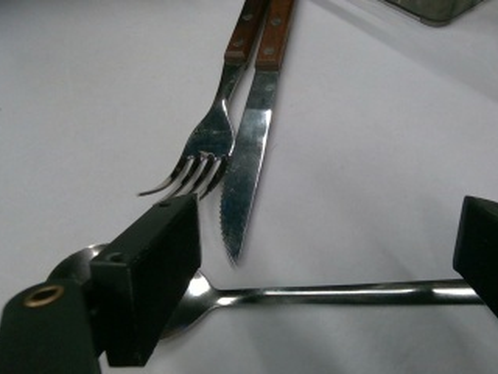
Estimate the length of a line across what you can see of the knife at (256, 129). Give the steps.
True size ≈ 1.4 cm
Edges: (239, 125), (266, 132)
Size in the image = √((266 − 239)² + (132 − 125)²) = 28 px
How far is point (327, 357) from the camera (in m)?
0.10
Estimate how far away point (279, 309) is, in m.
0.11
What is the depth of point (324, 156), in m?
0.15
